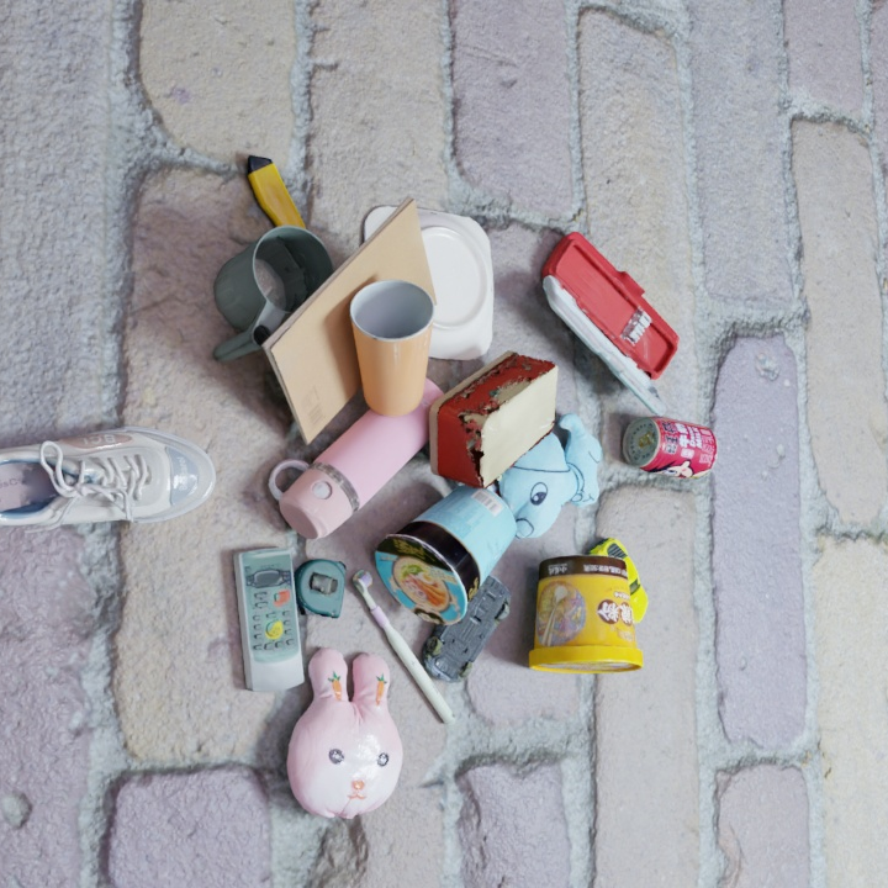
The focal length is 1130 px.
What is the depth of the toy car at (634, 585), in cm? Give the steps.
Endpoints: (599, 541), (646, 611)
True size ≈ 9.7 cm
Size in pixels = √((646 - 599)² + (611 - 541)²) = 84 px
Distance = focal length · true size / size in pixels = 1130 · 9.7 / 84 = 130.5 cm
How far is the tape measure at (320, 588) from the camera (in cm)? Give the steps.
Endpoints: (321, 558), (321, 616)
True size ≈ 5.6 cm
Size in pixels = 616 - 558 = 58 px
Distance = focal length · true size / size in pixels = 1130 · 5.6 / 58 = 109.1 cm
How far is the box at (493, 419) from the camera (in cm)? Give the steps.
Endpoints: (432, 471), (553, 362)
True size ≈ 16.6 cm
Size in pixels = √((553 - 432)² + (471 - 362)²) = 163 px
Distance = focal length · true size / size in pixels = 1130 · 16.6 / 163 = 115.1 cm
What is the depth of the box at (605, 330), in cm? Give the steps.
Endpoints: (569, 233), (663, 414)
True size ≈ 23.5 cm
Size in pixels = √((663 - 569)² + (414 - 233)²) = 204 px
Distance = focal length · true size / size in pixels = 1130 · 23.5 / 204 = 130.2 cm
